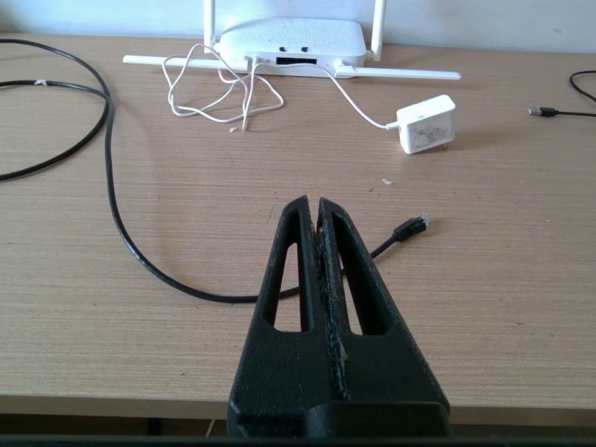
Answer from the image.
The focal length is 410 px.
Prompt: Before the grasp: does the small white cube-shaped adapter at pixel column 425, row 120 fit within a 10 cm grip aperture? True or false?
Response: True.

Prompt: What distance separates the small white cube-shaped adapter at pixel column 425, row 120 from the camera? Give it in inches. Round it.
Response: 17 in.

